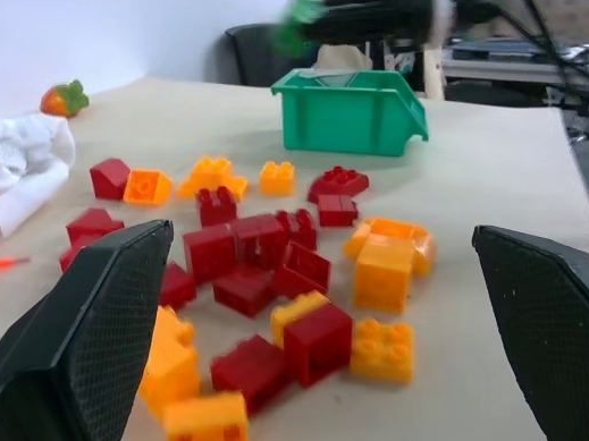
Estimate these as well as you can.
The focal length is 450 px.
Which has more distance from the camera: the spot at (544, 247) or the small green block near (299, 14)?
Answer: small green block near (299, 14)
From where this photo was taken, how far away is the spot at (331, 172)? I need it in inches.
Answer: 17.5
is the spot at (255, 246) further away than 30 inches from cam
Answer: nope
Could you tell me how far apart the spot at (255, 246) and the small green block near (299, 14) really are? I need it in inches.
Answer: 7.1
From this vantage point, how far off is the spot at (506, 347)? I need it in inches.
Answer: 3.5
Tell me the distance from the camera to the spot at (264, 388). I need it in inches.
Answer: 8.4
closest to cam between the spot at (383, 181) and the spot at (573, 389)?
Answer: spot at (573, 389)
